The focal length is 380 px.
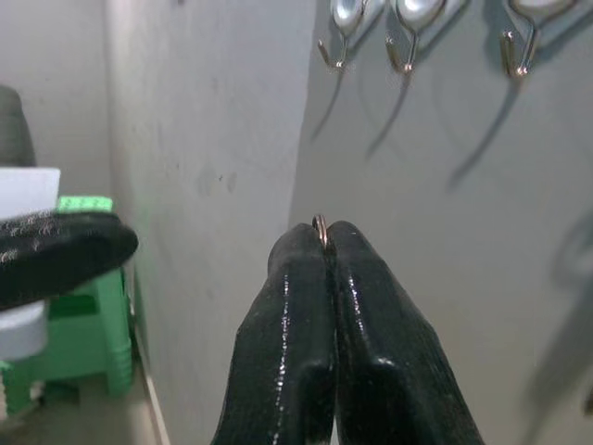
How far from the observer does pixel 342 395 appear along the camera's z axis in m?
0.063

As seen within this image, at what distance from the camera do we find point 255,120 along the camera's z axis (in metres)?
0.381

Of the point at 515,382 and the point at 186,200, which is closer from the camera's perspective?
the point at 515,382

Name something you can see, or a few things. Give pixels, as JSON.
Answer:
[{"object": "key ring", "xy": [321, 227]}]

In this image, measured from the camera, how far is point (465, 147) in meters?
0.175

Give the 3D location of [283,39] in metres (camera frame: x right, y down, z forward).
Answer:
(-0.012, -0.155, 0.319)

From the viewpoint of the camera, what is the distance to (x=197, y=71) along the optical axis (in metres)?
0.534

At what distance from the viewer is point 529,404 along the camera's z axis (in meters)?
0.157

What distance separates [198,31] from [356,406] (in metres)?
0.558

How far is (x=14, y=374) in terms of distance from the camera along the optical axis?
3.028 ft

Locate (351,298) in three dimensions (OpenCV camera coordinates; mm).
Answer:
(10, 14, 67)

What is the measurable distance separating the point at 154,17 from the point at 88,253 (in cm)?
77.6

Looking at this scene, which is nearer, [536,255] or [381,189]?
[536,255]

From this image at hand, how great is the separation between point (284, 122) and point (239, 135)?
0.107 m

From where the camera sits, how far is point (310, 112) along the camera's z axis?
291mm

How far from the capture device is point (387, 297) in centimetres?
6.7

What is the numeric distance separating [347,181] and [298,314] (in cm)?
19.8

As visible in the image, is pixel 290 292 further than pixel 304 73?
No
